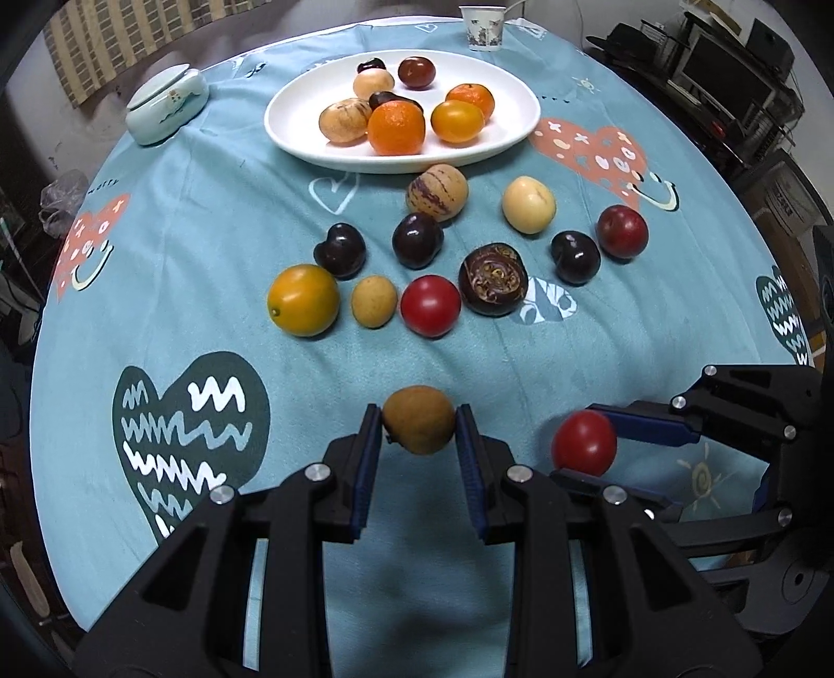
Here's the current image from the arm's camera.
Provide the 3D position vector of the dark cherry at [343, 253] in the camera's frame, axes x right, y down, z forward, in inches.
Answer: [-1.7, -1.7, 6.9]
